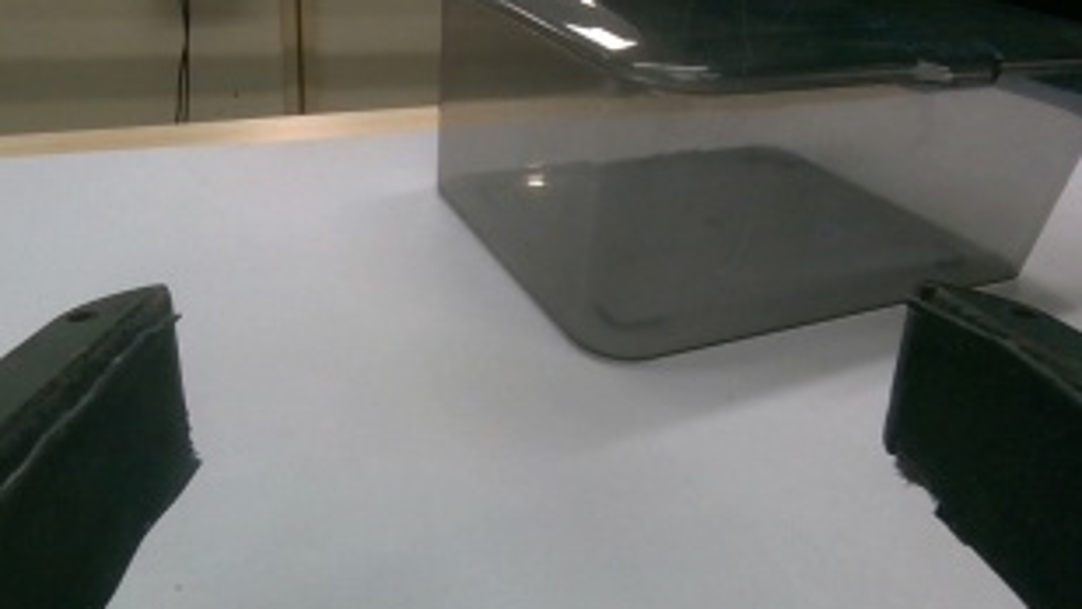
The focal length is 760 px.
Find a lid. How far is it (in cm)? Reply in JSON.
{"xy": [709, 26], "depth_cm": 23.5}
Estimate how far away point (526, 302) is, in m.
0.28
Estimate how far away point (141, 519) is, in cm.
8.0
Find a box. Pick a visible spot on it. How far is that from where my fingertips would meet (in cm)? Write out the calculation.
Where the fingertips would meet: at (529, 310), depth ≈ 11.2 cm
Box: at (761, 138), depth ≈ 22.3 cm
Forward = object depth - fingertip depth = 22.3 - 11.2 = 11.1 cm
Right of the fingertips ≈ 7.9 cm
Down from the fingertips ≈ -4.4 cm
Distance = √(forward² + right² + down²) = √(11.1² + 7.9² + (-4.4)²) = 14.3 cm
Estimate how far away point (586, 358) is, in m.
0.25
